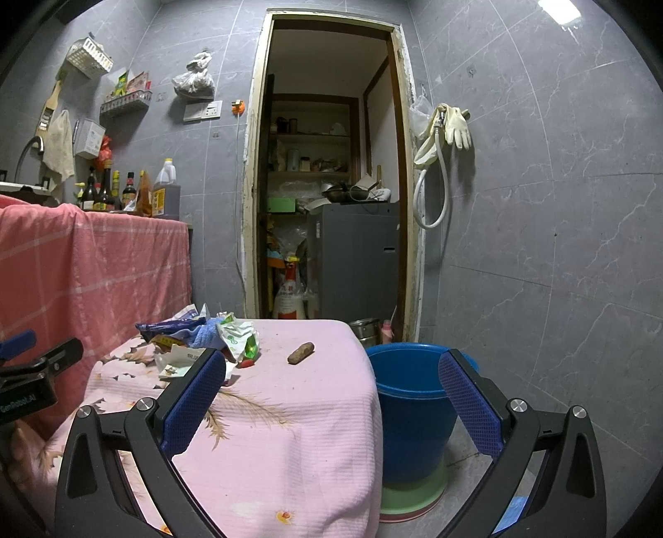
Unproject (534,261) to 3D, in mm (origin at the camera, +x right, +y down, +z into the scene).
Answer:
(602, -44, 568)

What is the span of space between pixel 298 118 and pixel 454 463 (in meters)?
2.710

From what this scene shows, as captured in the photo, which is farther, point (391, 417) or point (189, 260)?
point (189, 260)

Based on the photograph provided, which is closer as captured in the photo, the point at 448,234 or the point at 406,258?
the point at 448,234

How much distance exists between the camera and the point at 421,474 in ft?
1.387

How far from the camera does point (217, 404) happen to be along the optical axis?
9.94 inches

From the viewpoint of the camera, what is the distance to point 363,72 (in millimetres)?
1674

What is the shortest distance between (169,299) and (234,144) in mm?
652

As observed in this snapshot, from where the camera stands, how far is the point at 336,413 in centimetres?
26.2

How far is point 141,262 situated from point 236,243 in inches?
18.28

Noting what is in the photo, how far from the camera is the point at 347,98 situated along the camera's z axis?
208.6cm

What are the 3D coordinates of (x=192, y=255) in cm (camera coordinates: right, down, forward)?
(-54.7, -8.5, 91.8)

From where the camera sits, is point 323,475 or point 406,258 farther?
point 406,258

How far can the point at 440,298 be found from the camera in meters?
1.103

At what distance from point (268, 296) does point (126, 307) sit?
1.435 meters

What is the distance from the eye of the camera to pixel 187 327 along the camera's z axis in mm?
357

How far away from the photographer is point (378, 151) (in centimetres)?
186.3
